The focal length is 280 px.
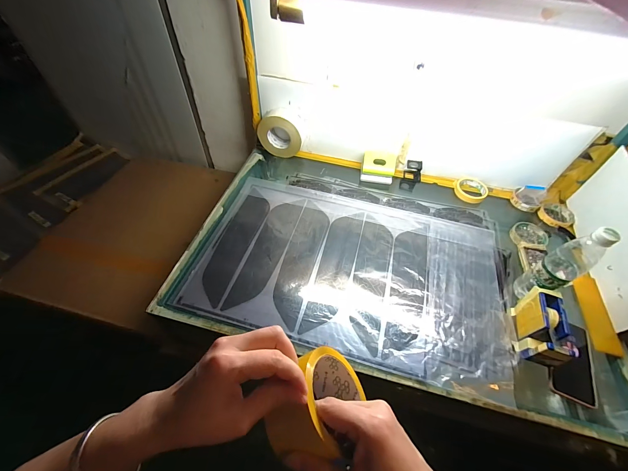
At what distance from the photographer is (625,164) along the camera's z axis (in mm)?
681

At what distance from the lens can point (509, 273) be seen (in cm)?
70.5

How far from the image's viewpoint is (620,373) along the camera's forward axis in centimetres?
59.5

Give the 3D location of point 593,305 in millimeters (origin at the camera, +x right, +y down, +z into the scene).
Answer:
(685, 173, 683)

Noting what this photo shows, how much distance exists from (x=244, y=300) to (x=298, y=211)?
0.294 meters

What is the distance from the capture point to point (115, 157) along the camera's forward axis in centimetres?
139.3

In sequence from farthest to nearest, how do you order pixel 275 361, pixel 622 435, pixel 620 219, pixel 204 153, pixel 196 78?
pixel 204 153 > pixel 196 78 > pixel 620 219 > pixel 622 435 > pixel 275 361

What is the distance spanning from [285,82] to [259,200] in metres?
0.355

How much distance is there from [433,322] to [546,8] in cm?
53.4

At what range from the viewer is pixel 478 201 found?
87.4 cm

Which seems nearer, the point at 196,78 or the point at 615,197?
the point at 615,197

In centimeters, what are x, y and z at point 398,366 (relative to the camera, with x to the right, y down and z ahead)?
(16.6, 25.8, 54.7)

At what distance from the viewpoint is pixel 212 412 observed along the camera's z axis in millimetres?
203

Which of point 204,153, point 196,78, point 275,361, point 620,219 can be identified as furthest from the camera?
point 204,153

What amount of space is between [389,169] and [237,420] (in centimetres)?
81.1

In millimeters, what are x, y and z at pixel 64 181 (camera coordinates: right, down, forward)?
(-1120, -240, 1249)

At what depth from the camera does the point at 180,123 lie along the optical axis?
1170 mm

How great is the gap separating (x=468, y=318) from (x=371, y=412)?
0.494 meters

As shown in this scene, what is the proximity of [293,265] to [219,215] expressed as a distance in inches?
10.69

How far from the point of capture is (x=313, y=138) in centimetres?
94.1

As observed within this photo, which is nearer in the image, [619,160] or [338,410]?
[338,410]

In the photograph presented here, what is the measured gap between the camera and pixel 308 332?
0.581m
